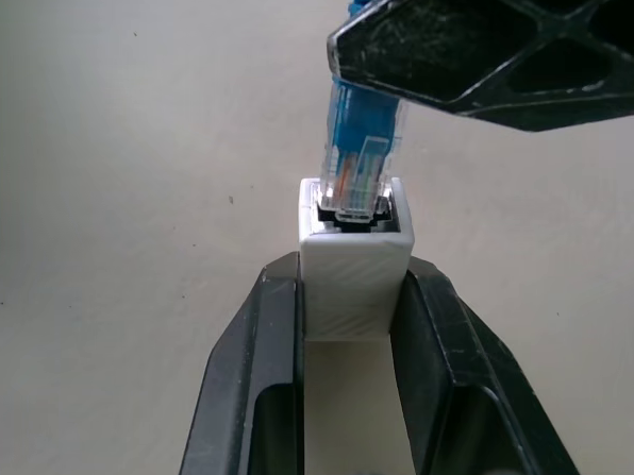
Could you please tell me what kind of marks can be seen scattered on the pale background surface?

Small dark specks

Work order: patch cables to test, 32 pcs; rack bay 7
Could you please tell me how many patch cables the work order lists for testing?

32 pcs

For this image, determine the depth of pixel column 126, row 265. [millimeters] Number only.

102

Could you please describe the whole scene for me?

Two black gripper fingers hold a white, box-shaped socket against a pale, speckled surface. A clear plug on a blue cable sits at the socket's opening, and part of another black gripper-like piece reaches in from the top right.

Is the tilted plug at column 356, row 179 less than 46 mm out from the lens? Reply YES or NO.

NO

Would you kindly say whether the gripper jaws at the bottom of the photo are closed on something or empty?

Closed on something

